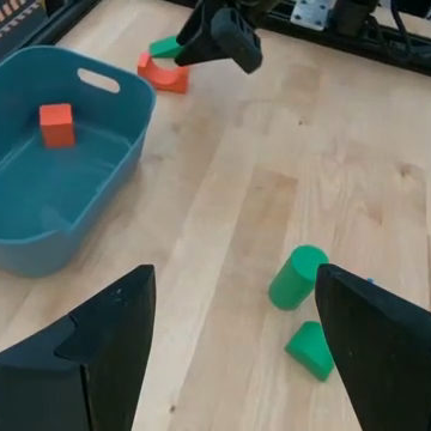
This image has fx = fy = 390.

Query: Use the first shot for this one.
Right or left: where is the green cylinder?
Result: Right.
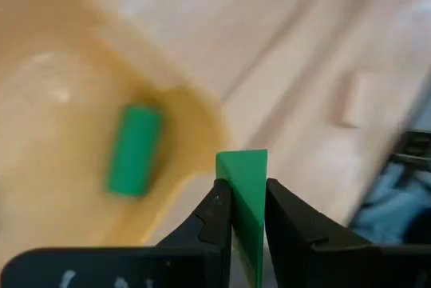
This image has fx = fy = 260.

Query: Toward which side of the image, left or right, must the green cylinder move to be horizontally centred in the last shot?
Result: Right.
